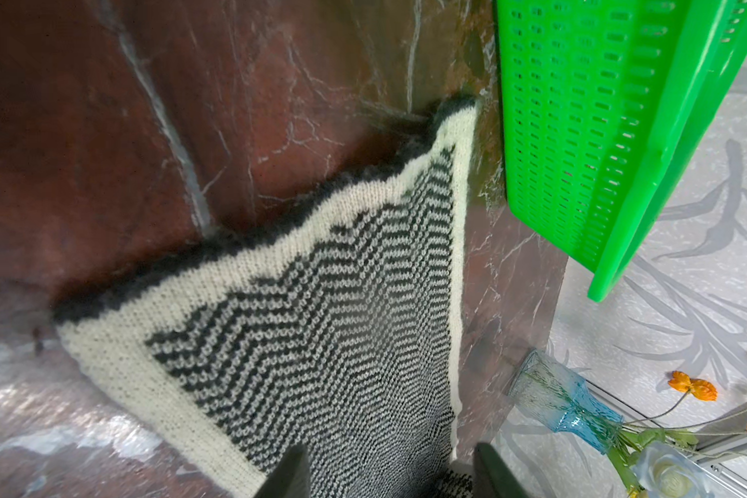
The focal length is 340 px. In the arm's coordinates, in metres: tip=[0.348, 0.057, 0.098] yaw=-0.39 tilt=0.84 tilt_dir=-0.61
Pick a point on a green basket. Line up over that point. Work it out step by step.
Green basket: pixel (625, 50)
Where the gripper would land: (245, 316)
Gap right in the picture ≈ 0.136 m
Gap up in the picture ≈ 0.085 m
Picture right, in the arm's axes = (cos(yaw), sin(yaw)) = (cos(-0.39), sin(-0.39)) = (0.925, -0.380)
Picture up, in the arm's axes = (-sin(yaw), cos(yaw)) = (0.380, 0.925)
Move = gap right × picture right + gap up × picture up = 0.136 × (0.925, -0.380) + 0.085 × (0.380, 0.925) = (0.158, 0.027) m
Goal = tip + move = (0.348, 0.057) + (0.158, 0.027) = (0.506, 0.084) m
Length of the move = √(0.158² + 0.027²) = 0.160 m
Lined up to begin with (within 0.02 m)? 0.160 ≥ 0.02, so no
